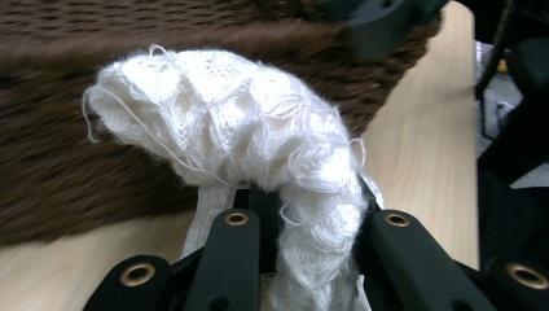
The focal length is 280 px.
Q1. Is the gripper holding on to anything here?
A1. Yes, a fluffy white knitted piece is between its black fingers.

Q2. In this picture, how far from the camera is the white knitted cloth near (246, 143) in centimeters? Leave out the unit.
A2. 6.7

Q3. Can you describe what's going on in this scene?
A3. A black gripper reaches in from the bottom of the view with a textured white knitted item between its fingers. Behind it is a brown woven basket on a light wooden surface. The area off to the right is mostly dark.

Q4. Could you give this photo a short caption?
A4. White knitted piece beside a brown basket

